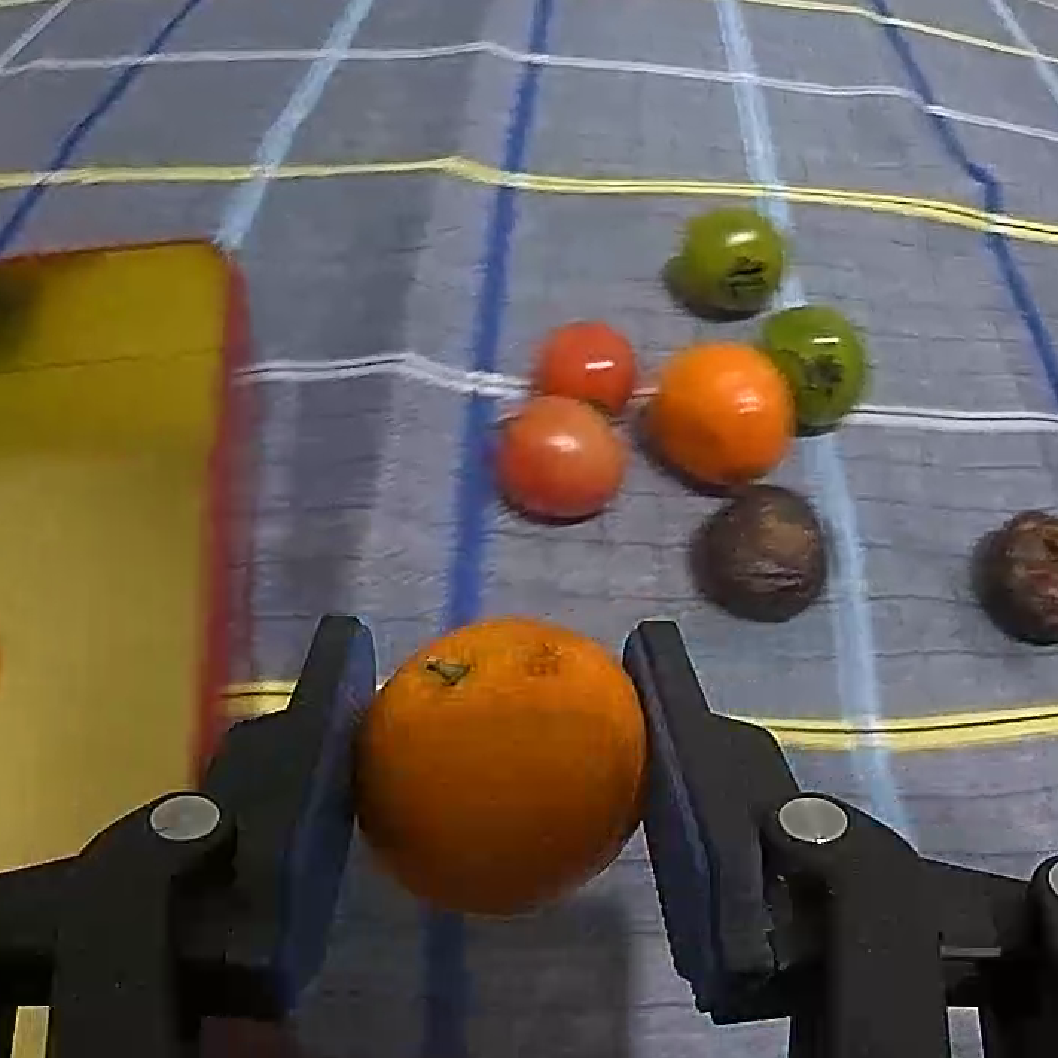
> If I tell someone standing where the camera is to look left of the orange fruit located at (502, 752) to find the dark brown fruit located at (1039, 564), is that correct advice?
No.
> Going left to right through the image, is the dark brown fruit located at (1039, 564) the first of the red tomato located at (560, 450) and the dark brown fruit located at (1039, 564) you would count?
No.
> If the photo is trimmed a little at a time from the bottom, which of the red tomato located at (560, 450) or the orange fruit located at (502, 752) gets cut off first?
The orange fruit.
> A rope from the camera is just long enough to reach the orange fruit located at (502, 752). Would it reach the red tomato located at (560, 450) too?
No.
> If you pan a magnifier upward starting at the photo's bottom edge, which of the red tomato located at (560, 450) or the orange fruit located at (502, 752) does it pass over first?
The orange fruit.
